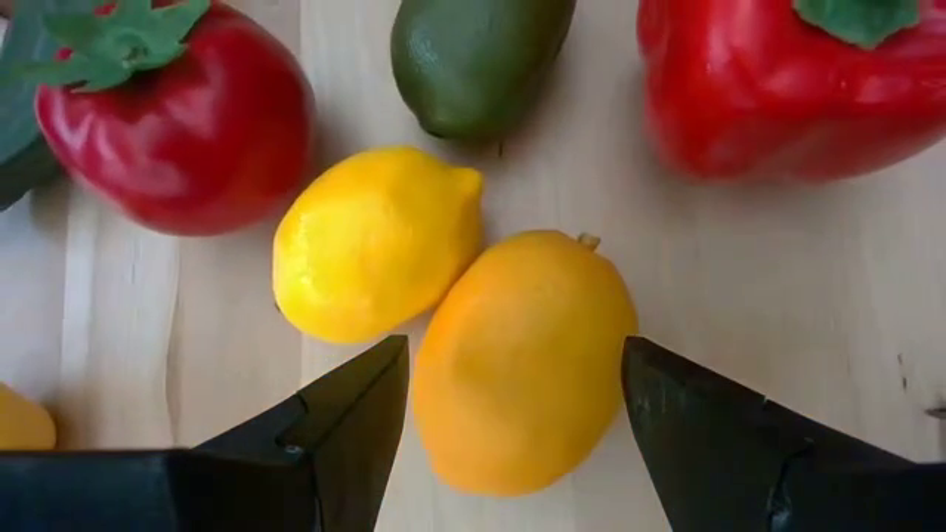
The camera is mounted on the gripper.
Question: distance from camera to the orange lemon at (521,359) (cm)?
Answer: 11.3 centimetres

